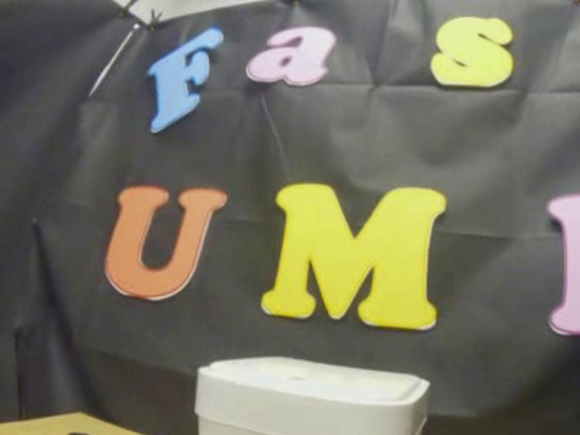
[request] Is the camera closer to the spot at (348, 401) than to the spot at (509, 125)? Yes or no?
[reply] yes
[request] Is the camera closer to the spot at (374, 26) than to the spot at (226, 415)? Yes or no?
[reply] no
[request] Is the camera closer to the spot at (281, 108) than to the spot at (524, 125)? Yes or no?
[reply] no
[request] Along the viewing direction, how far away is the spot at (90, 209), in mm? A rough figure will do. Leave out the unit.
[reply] 1173
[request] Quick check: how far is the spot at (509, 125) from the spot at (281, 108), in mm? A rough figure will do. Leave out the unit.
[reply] 537
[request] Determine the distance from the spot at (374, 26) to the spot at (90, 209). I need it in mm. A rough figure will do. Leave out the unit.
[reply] 921
